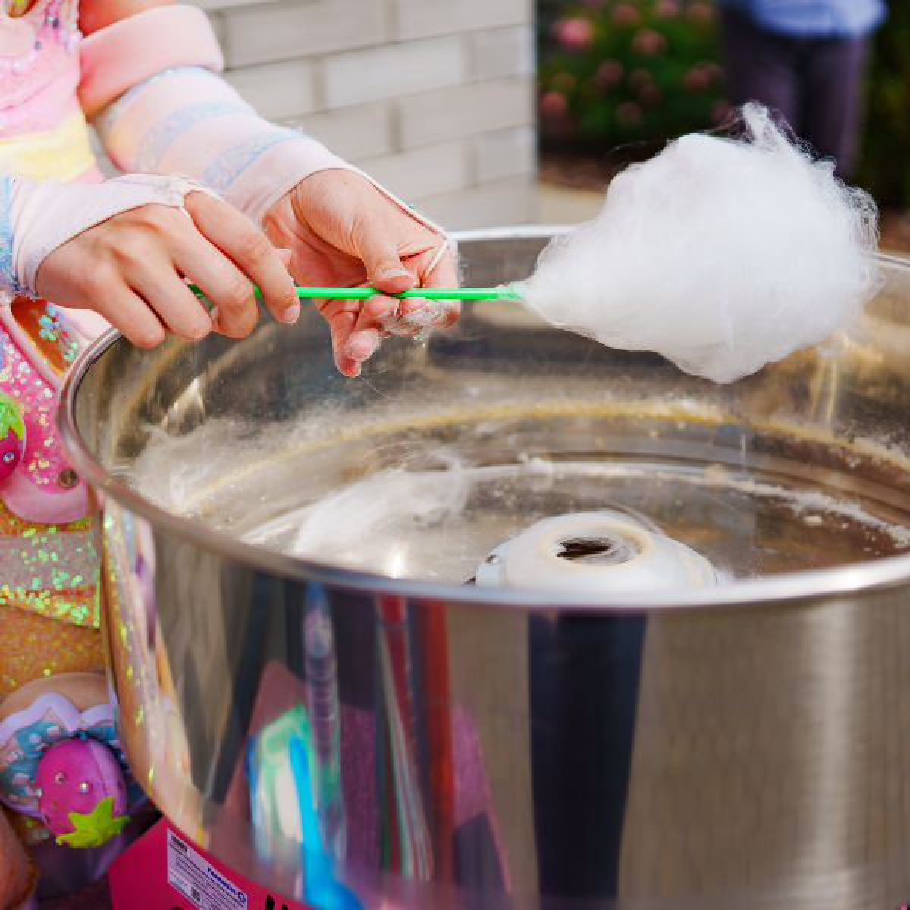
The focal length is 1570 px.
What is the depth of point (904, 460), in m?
1.003
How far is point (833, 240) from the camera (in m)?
0.863
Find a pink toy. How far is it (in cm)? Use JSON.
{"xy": [81, 792], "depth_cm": 97.2}
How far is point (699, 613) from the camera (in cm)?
65.1
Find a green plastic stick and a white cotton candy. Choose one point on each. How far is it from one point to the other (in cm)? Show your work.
Green plastic stick: at (402, 294), depth ≈ 87.8 cm
White cotton candy: at (716, 255), depth ≈ 84.8 cm
Offset across the image ≈ 17.2 cm
Depth offset = 87.8 - 84.8 = 3.0 cm
Distance = √(offset across the image² + depth offset²) = √(17.2² + 3.0²) = 17.5 cm
